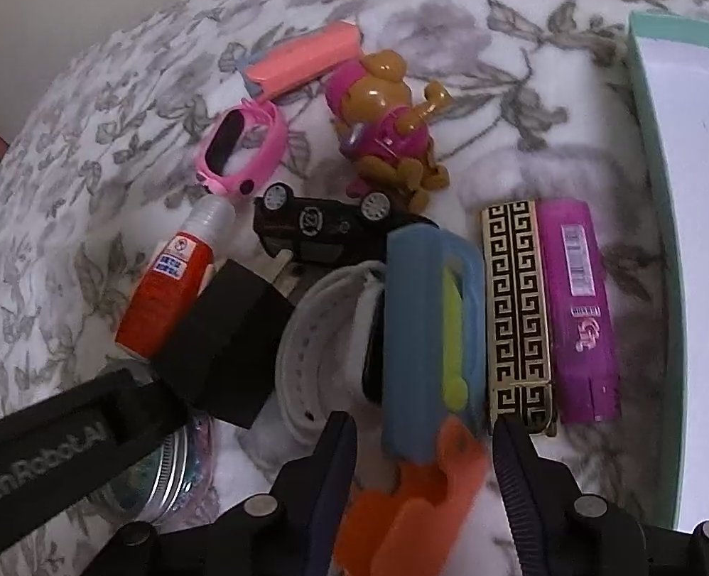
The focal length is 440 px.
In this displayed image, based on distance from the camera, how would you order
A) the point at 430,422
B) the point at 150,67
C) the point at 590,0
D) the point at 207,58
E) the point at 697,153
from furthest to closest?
the point at 150,67
the point at 207,58
the point at 590,0
the point at 697,153
the point at 430,422

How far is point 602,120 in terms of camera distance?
16.1 cm

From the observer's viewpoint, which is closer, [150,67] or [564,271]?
[564,271]

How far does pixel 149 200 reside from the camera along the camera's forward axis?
0.26m

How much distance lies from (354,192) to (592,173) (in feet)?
0.32

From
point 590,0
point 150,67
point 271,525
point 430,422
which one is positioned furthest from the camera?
point 150,67

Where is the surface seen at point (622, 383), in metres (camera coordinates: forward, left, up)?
(0.122, -0.088, -0.031)

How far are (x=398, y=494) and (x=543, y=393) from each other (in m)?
0.05

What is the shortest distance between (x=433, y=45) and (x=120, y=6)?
56.9cm

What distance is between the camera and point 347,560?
10.5cm

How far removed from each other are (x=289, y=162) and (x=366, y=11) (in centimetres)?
13.7

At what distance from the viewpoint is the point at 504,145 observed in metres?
0.17

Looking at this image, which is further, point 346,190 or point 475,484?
point 346,190

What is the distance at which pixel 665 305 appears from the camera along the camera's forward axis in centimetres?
12.5

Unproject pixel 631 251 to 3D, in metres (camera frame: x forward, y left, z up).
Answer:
(0.137, -0.100, 0.015)

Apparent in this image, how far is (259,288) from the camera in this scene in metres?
0.15

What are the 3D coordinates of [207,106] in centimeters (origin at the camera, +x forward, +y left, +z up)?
(27.9, 10.7, 12.7)

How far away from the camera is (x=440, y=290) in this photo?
0.12m

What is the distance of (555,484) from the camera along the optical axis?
0.252 ft

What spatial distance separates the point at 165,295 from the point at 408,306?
0.313ft

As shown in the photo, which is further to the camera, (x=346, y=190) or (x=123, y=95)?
(x=123, y=95)

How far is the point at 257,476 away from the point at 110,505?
0.223ft

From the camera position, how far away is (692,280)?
0.397 ft
